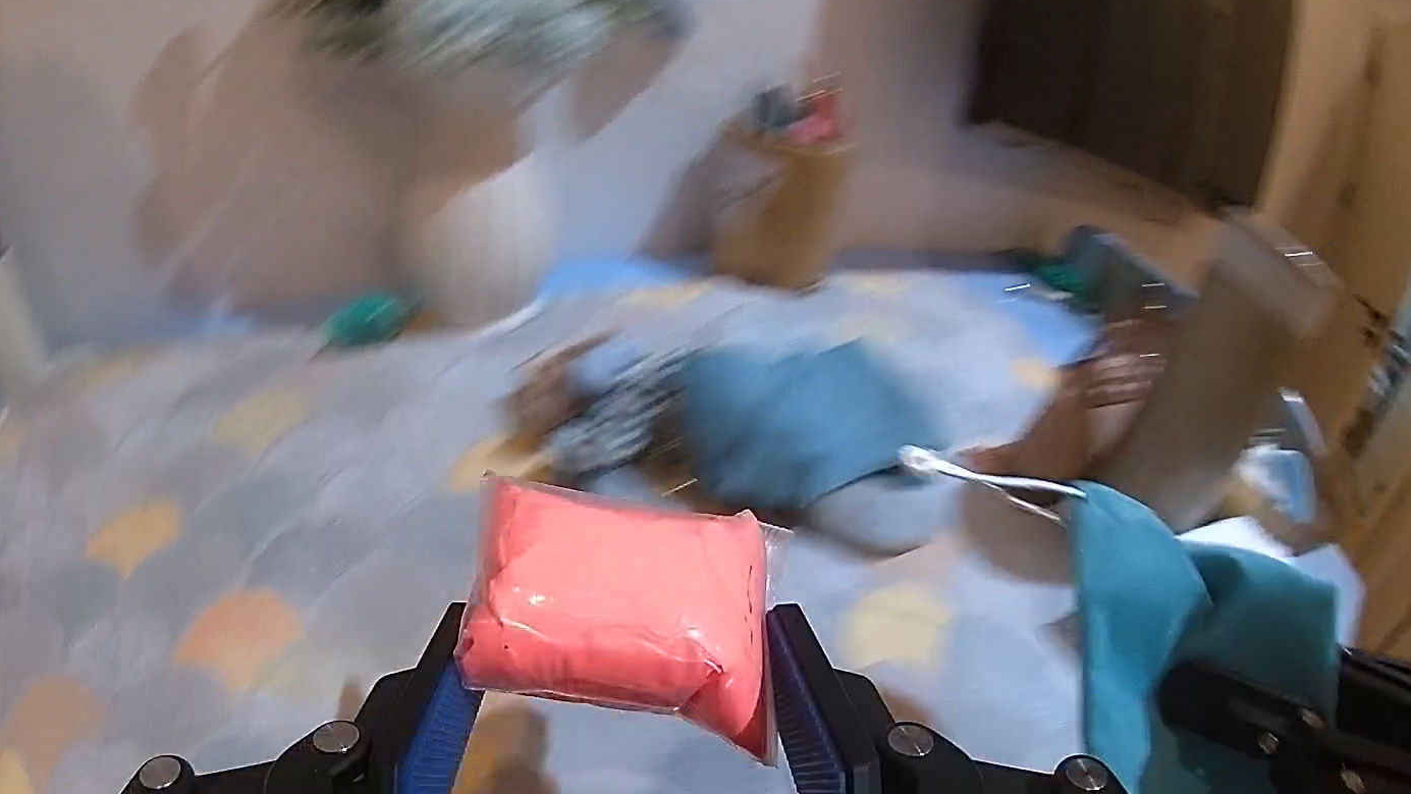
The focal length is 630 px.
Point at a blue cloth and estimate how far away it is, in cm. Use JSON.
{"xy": [776, 430], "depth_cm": 24.4}
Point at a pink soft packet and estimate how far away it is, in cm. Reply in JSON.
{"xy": [612, 604], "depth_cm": 9.4}
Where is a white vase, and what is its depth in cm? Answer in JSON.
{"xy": [476, 236], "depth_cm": 32.6}
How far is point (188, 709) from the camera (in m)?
0.18
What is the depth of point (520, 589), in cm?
9.4
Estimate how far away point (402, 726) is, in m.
0.08
